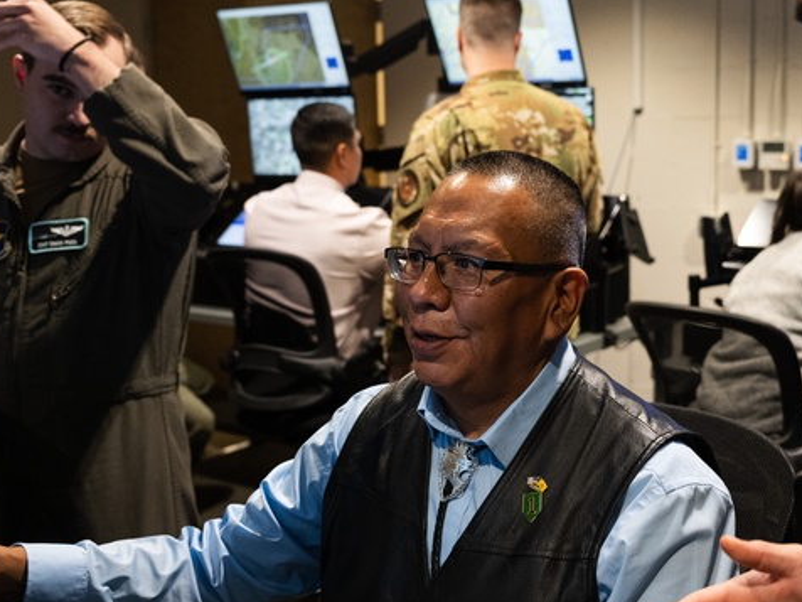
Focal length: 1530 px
### how far is the black computer monitor located at (538, 37) from the bolo tie located at (452, 491) in real life
(in cm) Round it. Spell it out.
two hundred seventy-nine centimetres

### Please tell me the depth of the bolo tie located at (452, 491) as seen from the camera. (in cm) Round it. Spell it out.
one hundred forty-seven centimetres

### Give me the depth of the spot at pixel (491, 594). (in cm) Round it. Spell it out.
one hundred thirty-eight centimetres

### The black eyeglasses located at (457, 267) is how far from the camera, in cm? Round it. Spell it out.
one hundred fifty-three centimetres

### In this picture, how far from the camera is the black computer monitor located at (538, 37), in cm? Round it. Spell it out.
four hundred ten centimetres

### distance from camera to the spot at pixel (597, 10), in cm? Round it. Spell it out.
four hundred seventy-five centimetres

### Checking: how far is the spot at pixel (93, 427) from my camera right now, in cm? Round it. Spell it out.
two hundred nine centimetres

### Where along the depth axis is the spot at pixel (499, 520), counting from the camera, in cm? Round it. Spell it out.
one hundred forty centimetres

